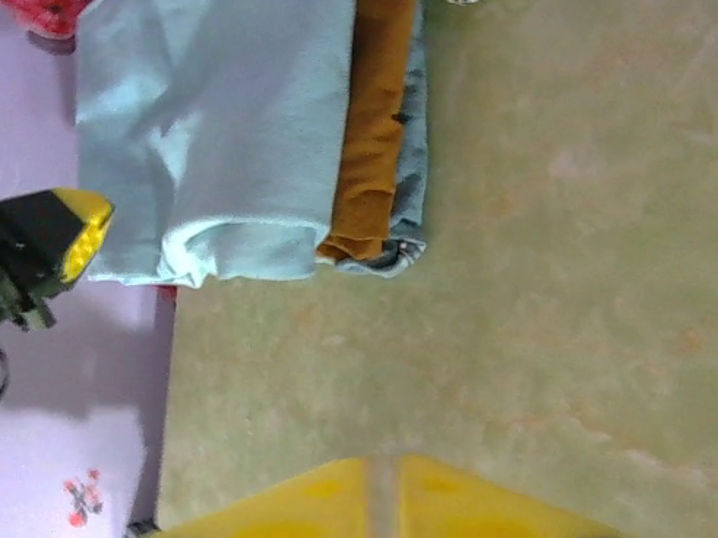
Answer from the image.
Question: Let me know the depth of the spot at pixel [319, 98]. [cm] Leave out the unit.
Answer: 30.7

Question: Checking: how far is the trousers @ [228, 70] from my camera right now in cm? Leave out the unit.
Answer: 36.0

Question: Quick one: depth of the mustard-brown garment @ [378, 129] in cm? Leave out the unit.
Answer: 32.8

